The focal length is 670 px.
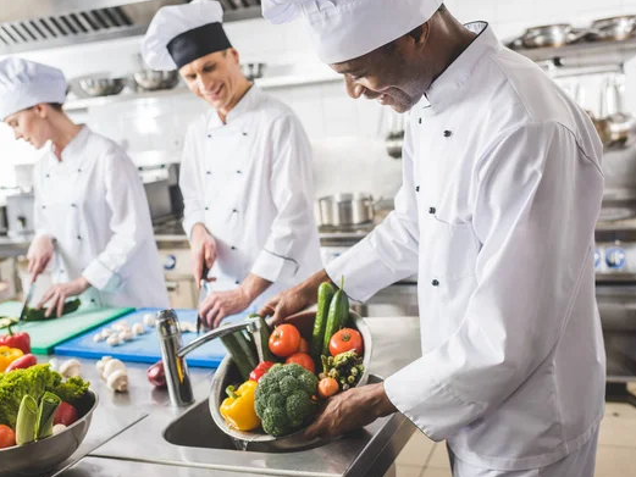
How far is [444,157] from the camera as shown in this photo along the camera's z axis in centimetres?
132

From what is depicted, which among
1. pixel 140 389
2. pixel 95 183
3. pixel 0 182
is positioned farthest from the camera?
pixel 0 182

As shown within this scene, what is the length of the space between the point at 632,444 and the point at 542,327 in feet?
7.60

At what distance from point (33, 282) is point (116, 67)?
9.64ft

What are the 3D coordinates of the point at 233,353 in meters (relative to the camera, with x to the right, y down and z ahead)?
(-0.19, 0.26, 1.54)

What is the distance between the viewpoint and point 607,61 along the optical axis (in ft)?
12.5

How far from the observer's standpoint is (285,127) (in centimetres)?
266

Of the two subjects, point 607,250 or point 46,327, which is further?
point 607,250

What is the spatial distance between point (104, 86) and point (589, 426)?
4040 millimetres

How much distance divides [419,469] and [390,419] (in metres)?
1.77

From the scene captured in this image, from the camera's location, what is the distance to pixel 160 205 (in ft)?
15.2

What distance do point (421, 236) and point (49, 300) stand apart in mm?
1567

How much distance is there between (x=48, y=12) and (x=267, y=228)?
122 cm

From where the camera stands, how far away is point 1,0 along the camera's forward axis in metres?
1.78

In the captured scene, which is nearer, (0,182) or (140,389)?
(140,389)

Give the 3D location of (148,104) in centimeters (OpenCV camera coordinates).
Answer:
(-126, -100, 496)

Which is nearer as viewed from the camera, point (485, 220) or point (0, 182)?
point (485, 220)

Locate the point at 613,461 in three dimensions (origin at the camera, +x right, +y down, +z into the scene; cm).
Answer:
(130, 98, 294)

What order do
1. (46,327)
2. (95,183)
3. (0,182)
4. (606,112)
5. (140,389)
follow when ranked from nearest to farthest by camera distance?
(140,389), (46,327), (95,183), (606,112), (0,182)

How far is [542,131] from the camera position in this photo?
1146mm

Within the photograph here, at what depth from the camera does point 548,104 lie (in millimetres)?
1184

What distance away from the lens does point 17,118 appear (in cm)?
288

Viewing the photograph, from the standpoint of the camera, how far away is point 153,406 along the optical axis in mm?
1599
